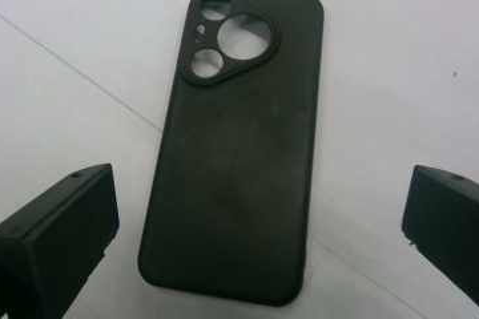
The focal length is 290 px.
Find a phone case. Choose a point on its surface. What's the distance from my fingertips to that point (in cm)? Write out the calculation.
Where the fingertips would meet: at (255, 176), depth: about 11.2 cm
Phone case: at (237, 153), depth: about 14.5 cm
Ahead = object depth - fingertip depth = 14.5 - 11.2 = 3.3 cm
Right of the fingertips: about -0.6 cm
Down from the fingertips: about -0.9 cm
Straight-line distance = sqrt(ahead^2 + right^2 + down^2) = sqrt(3.3^2 + (-0.6)^2 + (-0.9)^2) = 3.5 cm
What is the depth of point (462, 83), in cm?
15.1
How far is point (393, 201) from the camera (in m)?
0.140
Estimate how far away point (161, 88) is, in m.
0.166
